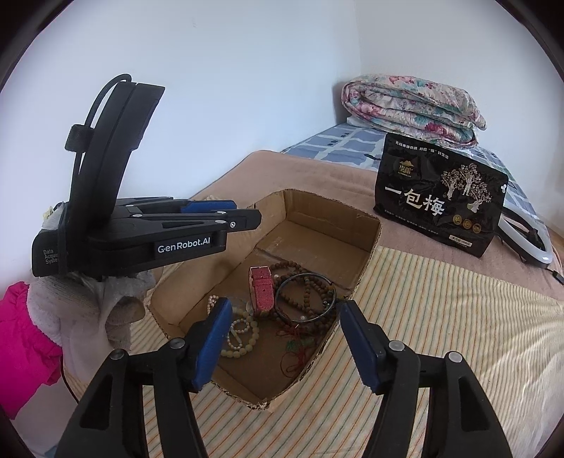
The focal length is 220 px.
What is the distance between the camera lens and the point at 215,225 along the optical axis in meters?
0.118

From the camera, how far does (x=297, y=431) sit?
0.479ft

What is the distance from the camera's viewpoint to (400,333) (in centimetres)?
20.6

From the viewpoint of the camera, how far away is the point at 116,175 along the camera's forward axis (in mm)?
82

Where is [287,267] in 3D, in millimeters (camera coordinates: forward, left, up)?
(290, -5, -30)

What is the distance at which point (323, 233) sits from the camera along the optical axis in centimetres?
33.2

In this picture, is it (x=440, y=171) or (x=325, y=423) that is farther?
(x=440, y=171)

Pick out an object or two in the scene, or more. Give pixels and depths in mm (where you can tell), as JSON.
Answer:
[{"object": "red strap", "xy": [263, 289], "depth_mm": 210}, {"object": "open cardboard box", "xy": [317, 208], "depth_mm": 318}, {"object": "pink sleeve", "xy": [25, 345]}, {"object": "white pearl necklace", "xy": [240, 335]}, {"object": "white ring light", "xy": [522, 241]}, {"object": "green pendant", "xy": [300, 344], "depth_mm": 212}]

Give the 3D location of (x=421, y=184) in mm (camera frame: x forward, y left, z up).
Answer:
(297, -229, 100)

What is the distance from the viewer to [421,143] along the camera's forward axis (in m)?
0.272

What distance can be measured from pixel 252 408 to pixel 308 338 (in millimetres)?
106

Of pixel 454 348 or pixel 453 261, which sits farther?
pixel 453 261

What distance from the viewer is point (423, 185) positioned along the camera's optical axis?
0.295 meters

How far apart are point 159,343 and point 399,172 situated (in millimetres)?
437

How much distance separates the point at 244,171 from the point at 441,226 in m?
0.471

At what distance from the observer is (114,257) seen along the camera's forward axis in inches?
3.11

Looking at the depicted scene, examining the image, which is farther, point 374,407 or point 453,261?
point 453,261

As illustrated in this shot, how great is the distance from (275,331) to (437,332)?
0.636 ft
